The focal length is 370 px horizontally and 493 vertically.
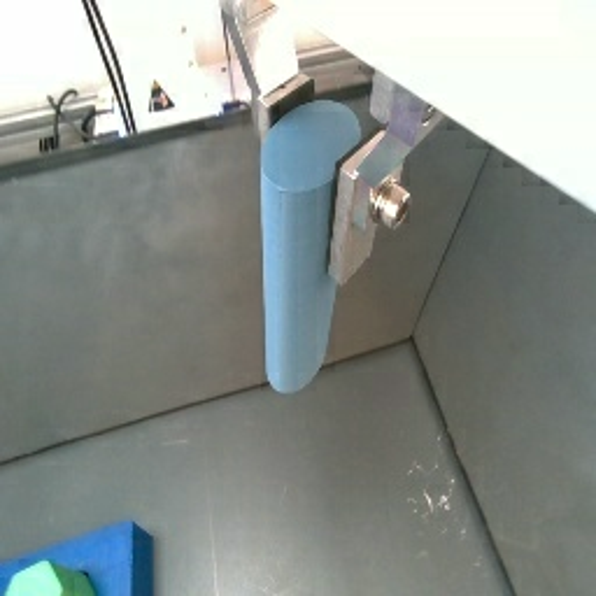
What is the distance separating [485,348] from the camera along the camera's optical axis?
1.180 feet

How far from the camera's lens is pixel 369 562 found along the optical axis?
1.076 feet

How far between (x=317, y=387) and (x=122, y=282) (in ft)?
0.73

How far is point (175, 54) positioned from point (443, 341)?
42.5 centimetres

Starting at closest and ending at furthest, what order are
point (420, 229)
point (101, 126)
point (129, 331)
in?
point (129, 331)
point (420, 229)
point (101, 126)

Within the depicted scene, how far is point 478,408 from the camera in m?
0.35

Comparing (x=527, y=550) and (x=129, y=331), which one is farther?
(x=129, y=331)

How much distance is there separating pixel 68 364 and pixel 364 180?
37.5cm

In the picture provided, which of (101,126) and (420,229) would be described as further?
(101,126)

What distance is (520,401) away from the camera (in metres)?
0.33

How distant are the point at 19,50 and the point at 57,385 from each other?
61.3 cm

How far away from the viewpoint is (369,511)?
0.35 metres

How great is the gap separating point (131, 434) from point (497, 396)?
1.229 ft

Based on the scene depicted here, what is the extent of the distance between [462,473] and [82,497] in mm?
382

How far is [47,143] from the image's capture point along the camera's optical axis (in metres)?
0.71

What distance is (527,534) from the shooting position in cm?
30.5

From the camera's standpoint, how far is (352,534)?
33.9 centimetres

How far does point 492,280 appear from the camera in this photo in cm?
36.6

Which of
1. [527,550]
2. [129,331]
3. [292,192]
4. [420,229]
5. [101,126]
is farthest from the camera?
[101,126]

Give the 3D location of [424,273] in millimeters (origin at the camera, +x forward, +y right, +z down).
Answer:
(413, 152, -23)

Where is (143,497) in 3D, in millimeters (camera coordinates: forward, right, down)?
(363, -148, 148)

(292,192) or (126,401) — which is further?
(126,401)

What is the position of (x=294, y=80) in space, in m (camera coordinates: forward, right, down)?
(0.135, 0.001, -0.062)
